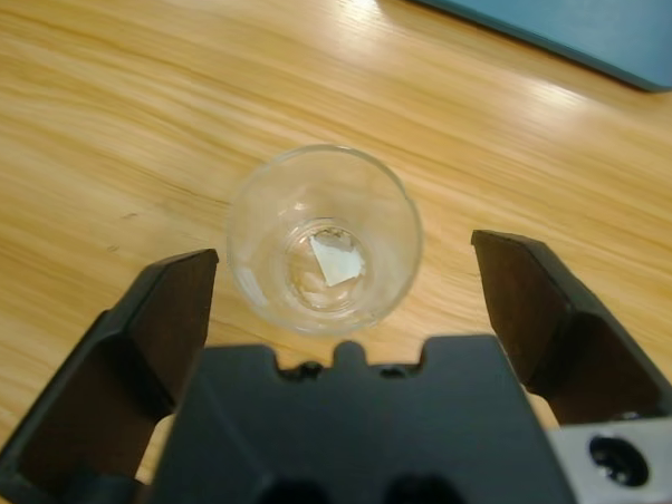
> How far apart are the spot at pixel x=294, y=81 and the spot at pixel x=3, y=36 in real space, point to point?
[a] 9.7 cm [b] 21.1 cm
b
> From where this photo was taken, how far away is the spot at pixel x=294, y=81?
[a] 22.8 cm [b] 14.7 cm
a
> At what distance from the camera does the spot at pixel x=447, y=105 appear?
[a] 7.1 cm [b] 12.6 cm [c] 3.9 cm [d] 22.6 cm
d
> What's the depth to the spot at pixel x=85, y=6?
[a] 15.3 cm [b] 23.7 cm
b
